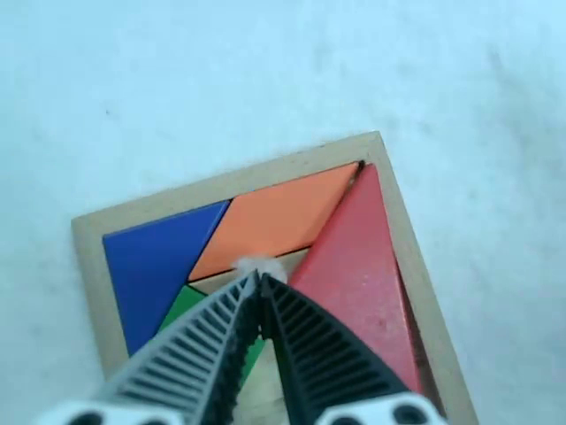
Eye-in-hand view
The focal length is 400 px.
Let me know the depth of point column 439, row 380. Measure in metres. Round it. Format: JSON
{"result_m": 0.14}

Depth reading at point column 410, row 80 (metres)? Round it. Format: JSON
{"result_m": 0.15}

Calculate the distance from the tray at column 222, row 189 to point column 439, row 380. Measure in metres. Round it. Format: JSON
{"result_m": 0.10}

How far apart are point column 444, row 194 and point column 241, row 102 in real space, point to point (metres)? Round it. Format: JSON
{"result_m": 0.08}

